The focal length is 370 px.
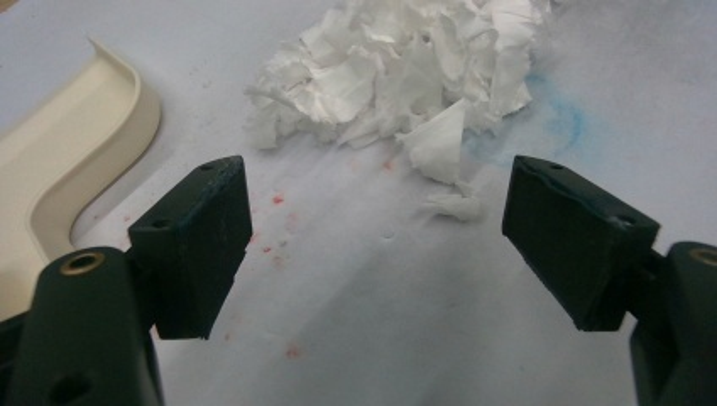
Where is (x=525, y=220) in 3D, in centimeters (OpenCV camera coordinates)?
(4.2, 0.4, 9.3)

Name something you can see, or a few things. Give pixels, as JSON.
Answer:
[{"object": "paper scraps", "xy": [406, 76]}]

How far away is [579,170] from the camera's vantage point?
0.411 ft

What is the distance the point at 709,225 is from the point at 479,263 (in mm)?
67

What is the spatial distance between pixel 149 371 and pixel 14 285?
15.1cm

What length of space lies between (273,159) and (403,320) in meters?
0.086

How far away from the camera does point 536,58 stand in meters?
0.150

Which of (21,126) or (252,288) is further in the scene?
(21,126)

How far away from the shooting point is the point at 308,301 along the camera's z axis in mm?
124

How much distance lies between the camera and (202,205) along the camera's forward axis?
7.9 cm

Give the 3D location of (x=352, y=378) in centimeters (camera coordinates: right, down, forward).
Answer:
(-0.2, 5.2, 10.9)

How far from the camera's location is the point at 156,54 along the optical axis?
8.56 inches

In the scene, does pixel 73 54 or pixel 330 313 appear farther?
pixel 73 54

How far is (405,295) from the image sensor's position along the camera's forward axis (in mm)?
118

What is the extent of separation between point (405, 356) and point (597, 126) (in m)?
0.106

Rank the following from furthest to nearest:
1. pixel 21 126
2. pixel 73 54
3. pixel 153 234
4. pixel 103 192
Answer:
pixel 73 54
pixel 21 126
pixel 103 192
pixel 153 234

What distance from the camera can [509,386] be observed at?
100 mm

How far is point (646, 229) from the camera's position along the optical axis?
0.067 metres
